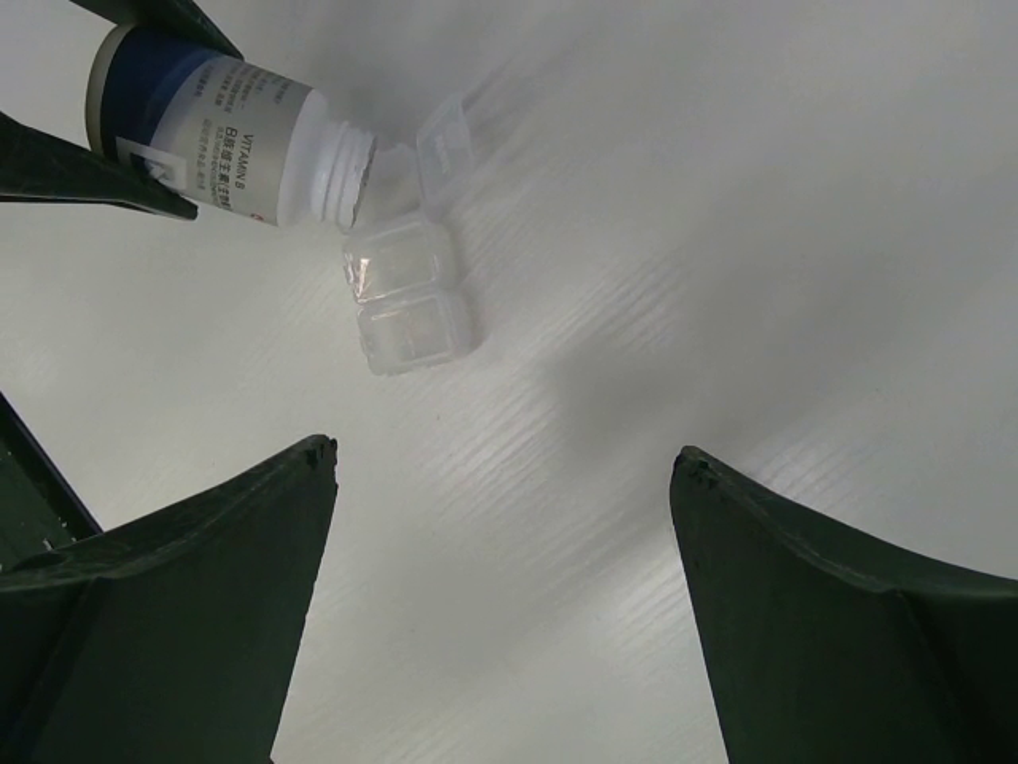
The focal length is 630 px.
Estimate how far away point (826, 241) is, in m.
0.222
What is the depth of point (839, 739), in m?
0.075
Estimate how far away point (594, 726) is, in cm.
26.4
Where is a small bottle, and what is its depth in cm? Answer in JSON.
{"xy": [242, 139], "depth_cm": 19.4}
